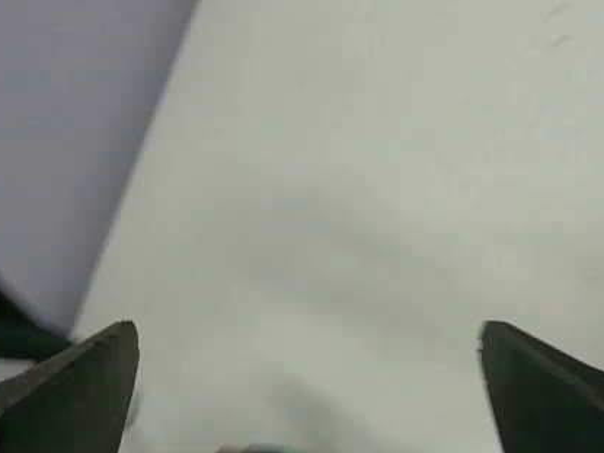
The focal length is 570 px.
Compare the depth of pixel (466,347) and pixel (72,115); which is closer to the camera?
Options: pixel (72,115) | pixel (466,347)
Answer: pixel (466,347)
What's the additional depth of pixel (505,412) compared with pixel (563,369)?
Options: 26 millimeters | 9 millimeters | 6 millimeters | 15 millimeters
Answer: 26 millimeters
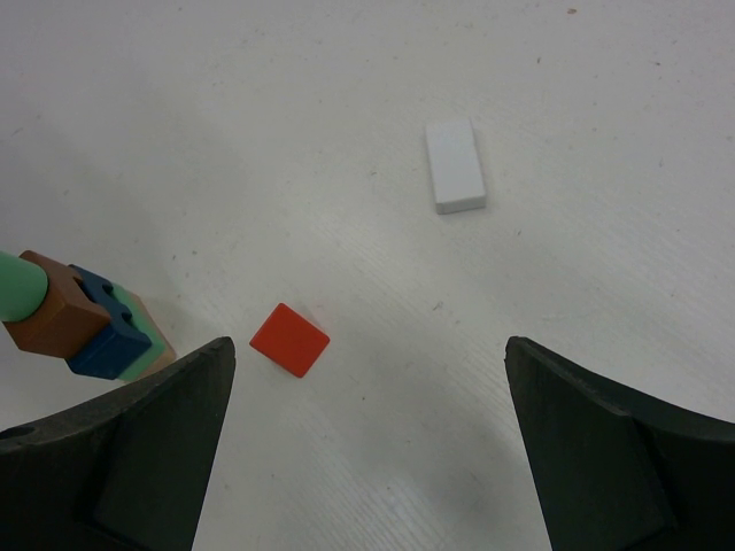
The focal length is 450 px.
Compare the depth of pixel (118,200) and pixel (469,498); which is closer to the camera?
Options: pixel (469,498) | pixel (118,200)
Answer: pixel (469,498)
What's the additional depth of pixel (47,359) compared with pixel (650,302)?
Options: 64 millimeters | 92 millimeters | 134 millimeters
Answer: 64 millimeters
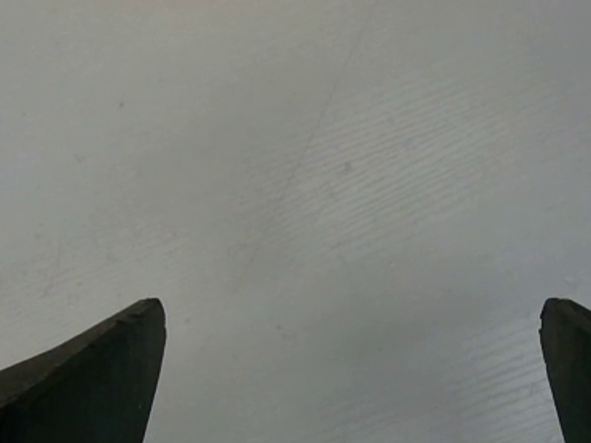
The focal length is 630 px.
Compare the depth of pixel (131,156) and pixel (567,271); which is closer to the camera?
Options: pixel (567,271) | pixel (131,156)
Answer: pixel (567,271)
